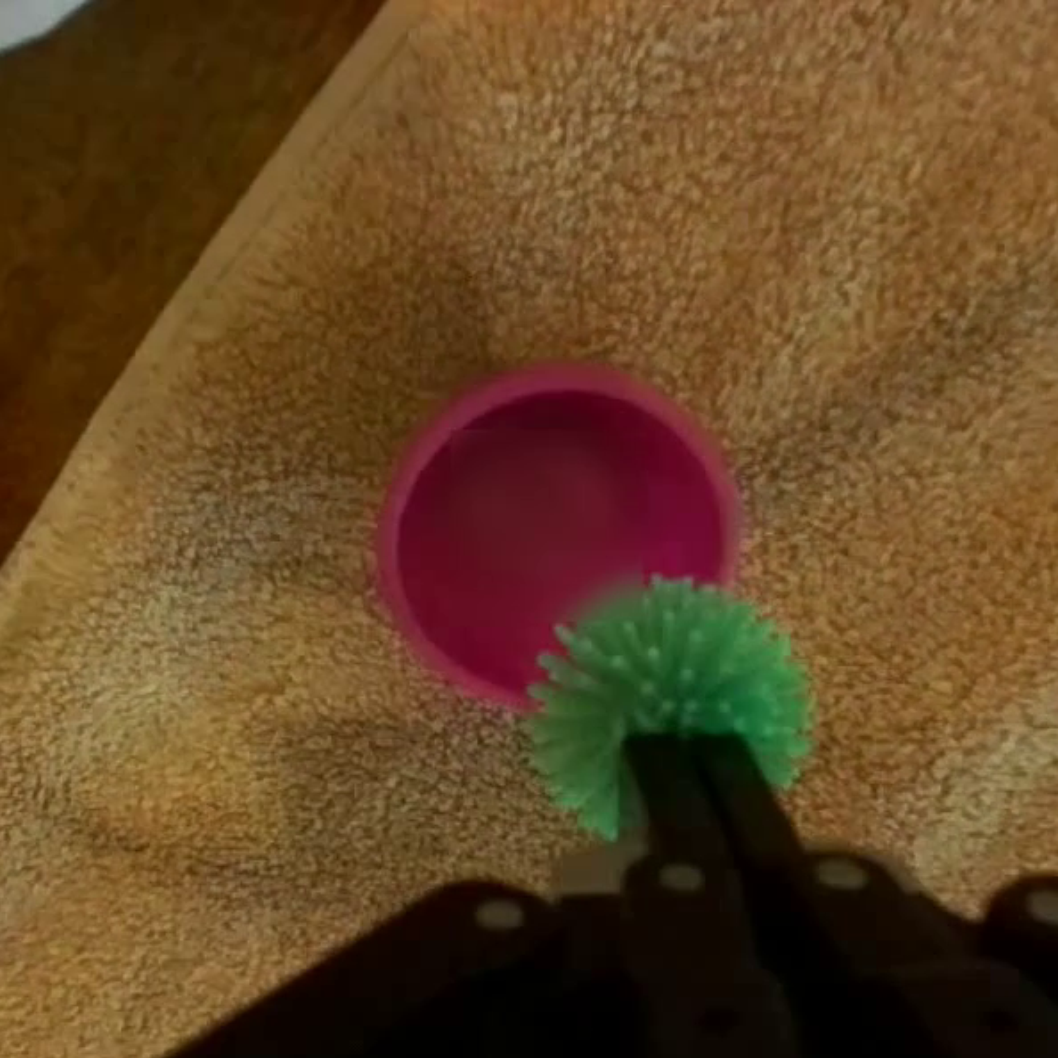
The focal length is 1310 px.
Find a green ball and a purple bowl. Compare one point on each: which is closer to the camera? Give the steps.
Green ball: pixel (674, 665), depth ≈ 16.5 cm
Purple bowl: pixel (563, 496), depth ≈ 24.1 cm
Compare the depths: 16.5 < 24.1
Closer to the camera: green ball
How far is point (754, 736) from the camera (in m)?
0.166
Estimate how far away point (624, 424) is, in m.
0.219
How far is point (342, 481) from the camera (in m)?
0.243
